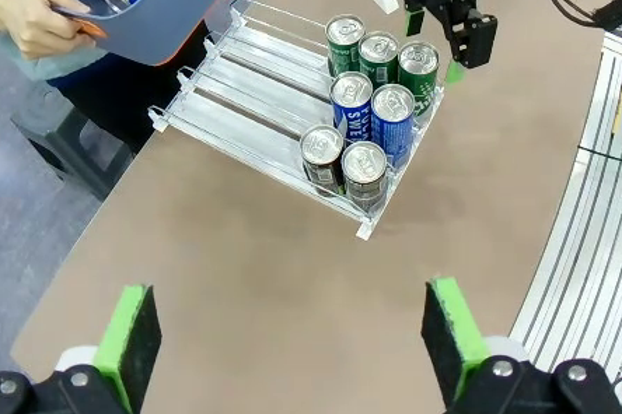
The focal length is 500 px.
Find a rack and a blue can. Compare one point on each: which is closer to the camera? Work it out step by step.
Rack: pixel (257, 91), depth ≈ 78.2 cm
Blue can: pixel (394, 101), depth ≈ 58.0 cm
Compare the depths: 58.0 < 78.2
Closer: blue can
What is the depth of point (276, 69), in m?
0.796
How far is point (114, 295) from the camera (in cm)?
66.2
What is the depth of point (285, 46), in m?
0.814
